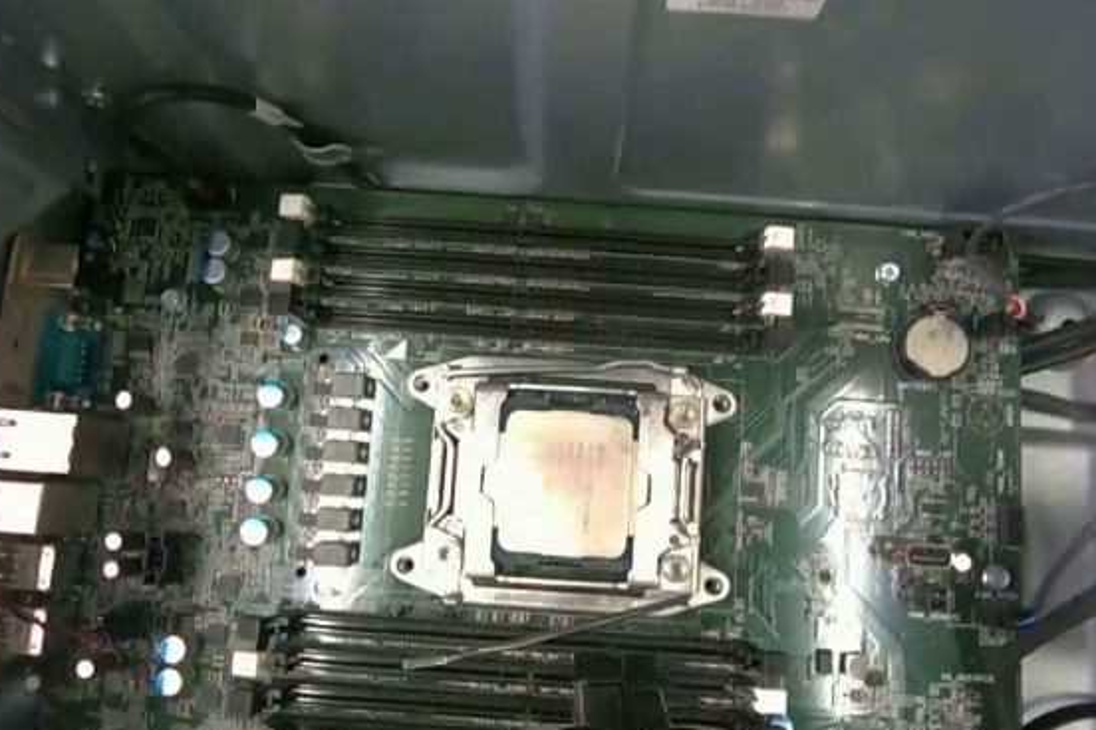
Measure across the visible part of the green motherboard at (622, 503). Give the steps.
Physical span: about 28.9 cm
Opposite edges: (103, 515), (1018, 494)
Span in pixels = sqrt((1018 - 103)^2 + (515 - 494)^2) = 915 px
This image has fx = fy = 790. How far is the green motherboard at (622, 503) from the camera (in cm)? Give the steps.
Distance = focal length * physical span / span in pixels = 790 * 28.9 / 915 = 25.0 cm
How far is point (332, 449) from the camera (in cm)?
24.1
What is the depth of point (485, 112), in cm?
21.0
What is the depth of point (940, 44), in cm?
16.2
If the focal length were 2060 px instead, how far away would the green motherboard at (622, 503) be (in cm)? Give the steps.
Distance = focal length * physical span / span in pixels = 2060 * 28.9 / 915 = 65.1 cm
